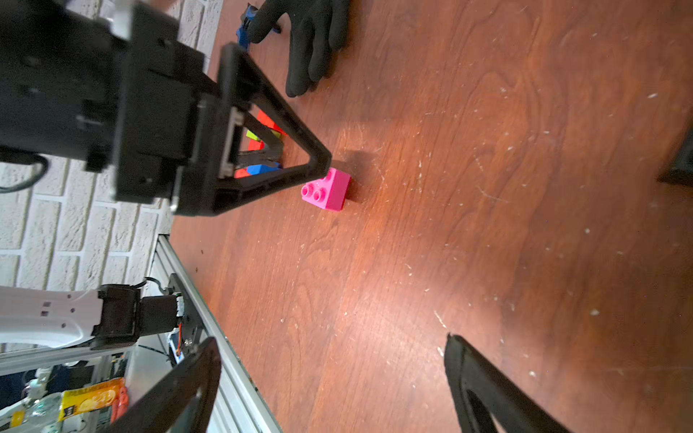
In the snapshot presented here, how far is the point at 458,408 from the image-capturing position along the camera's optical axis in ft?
0.294

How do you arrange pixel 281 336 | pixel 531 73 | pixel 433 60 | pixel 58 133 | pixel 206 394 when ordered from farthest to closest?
pixel 281 336 → pixel 433 60 → pixel 531 73 → pixel 58 133 → pixel 206 394

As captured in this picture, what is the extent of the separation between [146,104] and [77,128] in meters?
0.035

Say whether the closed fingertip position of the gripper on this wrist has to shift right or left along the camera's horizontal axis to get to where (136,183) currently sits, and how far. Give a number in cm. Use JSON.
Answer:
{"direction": "left", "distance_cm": 9.0}

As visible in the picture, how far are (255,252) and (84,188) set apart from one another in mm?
518

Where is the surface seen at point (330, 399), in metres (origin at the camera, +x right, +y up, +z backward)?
(-0.003, -0.152, -0.212)

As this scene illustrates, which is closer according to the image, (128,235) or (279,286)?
(279,286)

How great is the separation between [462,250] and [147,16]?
19.2cm

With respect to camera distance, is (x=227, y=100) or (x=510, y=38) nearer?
(x=227, y=100)

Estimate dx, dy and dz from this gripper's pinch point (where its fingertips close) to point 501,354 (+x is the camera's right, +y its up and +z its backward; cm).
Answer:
(9.2, -2.3, -3.9)

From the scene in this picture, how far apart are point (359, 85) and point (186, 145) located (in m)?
0.171

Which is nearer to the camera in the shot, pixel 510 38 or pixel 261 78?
pixel 261 78

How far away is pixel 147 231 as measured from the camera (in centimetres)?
64.3

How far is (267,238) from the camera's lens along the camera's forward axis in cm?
30.9

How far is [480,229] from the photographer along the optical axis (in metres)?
0.149

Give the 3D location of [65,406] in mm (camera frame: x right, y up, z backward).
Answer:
(-657, -443, -593)

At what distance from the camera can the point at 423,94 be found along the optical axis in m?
0.186

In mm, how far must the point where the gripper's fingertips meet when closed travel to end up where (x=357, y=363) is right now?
122

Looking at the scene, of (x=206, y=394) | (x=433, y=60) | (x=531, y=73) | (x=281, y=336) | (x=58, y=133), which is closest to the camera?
(x=206, y=394)

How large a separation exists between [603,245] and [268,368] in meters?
0.298

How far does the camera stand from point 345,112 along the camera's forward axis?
9.44 inches

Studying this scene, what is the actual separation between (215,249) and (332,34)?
34.2cm

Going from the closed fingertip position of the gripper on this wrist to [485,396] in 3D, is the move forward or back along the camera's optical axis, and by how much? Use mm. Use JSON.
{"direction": "back", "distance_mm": 17}

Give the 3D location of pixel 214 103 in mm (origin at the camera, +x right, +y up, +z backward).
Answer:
(-56, 48, -115)

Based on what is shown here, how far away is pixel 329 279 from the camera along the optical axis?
0.749 feet

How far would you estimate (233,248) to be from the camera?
1.206 feet

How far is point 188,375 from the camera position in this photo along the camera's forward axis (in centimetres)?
7.3
